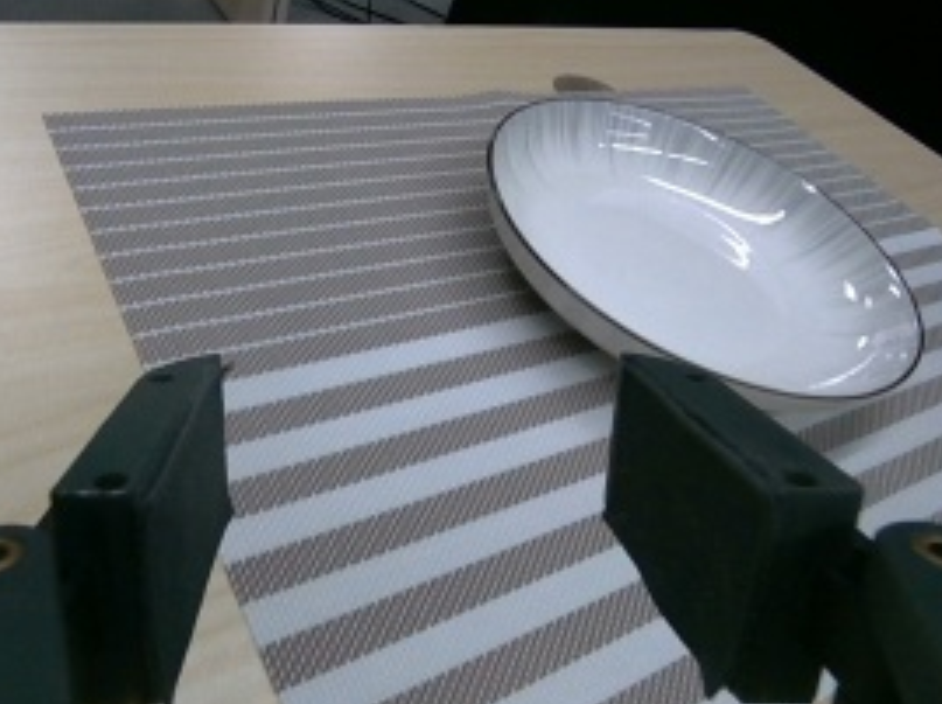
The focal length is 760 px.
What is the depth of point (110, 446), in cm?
7.8
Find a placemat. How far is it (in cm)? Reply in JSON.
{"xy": [474, 656], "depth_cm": 19.3}
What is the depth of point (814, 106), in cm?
52.6
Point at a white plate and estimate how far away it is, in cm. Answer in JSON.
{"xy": [681, 246], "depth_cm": 34.9}
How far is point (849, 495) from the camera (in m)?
0.07
